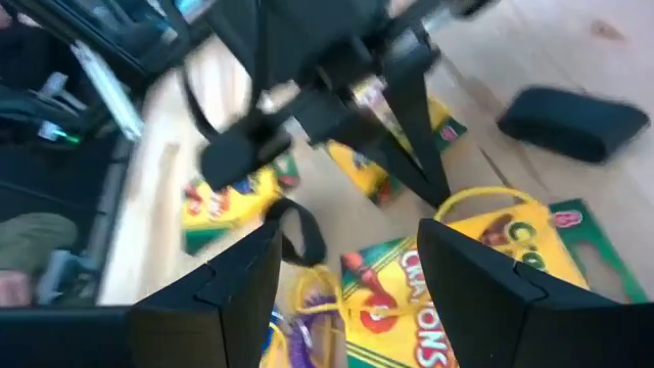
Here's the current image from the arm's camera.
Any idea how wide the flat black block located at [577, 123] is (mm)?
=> 29
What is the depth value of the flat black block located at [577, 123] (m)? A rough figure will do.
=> 0.14
